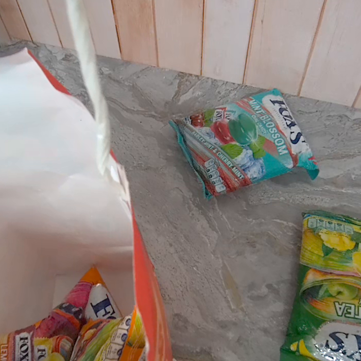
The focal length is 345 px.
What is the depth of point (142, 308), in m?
0.10
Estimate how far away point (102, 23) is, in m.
0.53
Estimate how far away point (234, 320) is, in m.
0.34
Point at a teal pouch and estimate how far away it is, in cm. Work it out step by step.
Location: (246, 145)
Opposite edges: (191, 165), (301, 131)
Span in the image = sqrt((301 - 191)^2 + (165 - 131)^2) = 115 px
True span ≈ 13.3 cm
Depth = focal length * true span / span in the image = 345 * 13.3 / 115 = 39.9 cm
